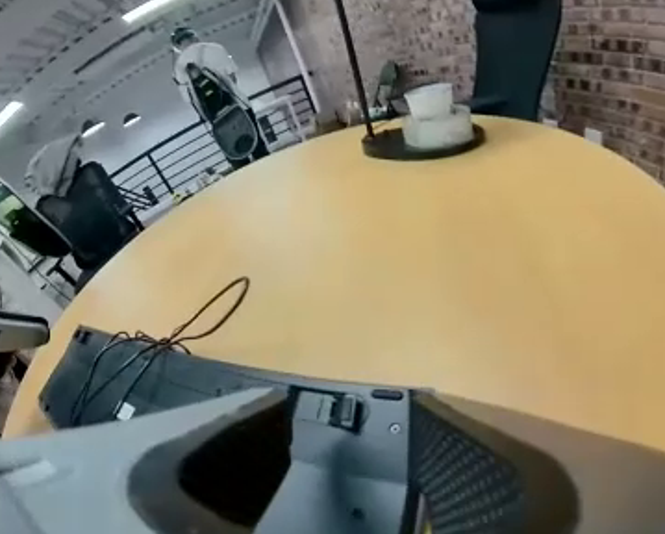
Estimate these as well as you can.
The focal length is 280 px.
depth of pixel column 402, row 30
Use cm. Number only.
166.7
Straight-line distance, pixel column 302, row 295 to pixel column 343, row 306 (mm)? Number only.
45
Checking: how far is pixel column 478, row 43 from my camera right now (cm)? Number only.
85.9
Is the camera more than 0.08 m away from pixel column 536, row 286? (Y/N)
Y.
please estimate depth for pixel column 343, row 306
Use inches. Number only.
8.8
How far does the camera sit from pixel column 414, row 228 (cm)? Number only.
26.6
